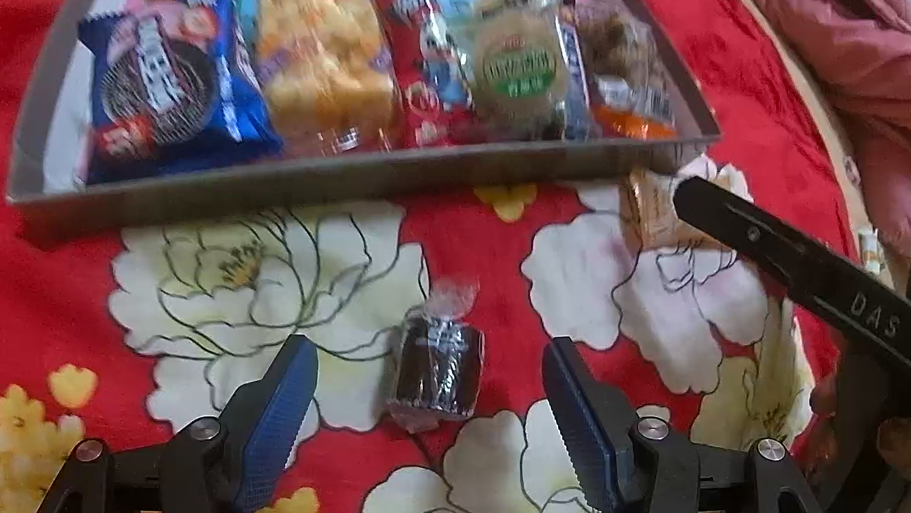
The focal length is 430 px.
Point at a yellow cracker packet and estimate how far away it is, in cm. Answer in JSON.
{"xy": [319, 48], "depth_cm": 13.2}
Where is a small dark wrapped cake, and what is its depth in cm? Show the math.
Position in the image: (436, 371)
Endpoints: (391, 352), (483, 365)
Size in the image = sqrt((483 - 391)^2 + (365 - 352)^2) = 93 px
Real size: about 2.8 cm
Depth = focal length * real size / size in the image = 430 * 2.8 / 93 = 12.9 cm
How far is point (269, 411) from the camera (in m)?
0.082
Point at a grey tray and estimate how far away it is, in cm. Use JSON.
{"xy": [374, 178], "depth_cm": 13.3}
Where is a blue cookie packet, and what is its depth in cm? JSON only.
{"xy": [166, 82], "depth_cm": 10.2}
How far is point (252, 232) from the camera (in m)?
0.129
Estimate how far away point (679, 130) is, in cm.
20.3
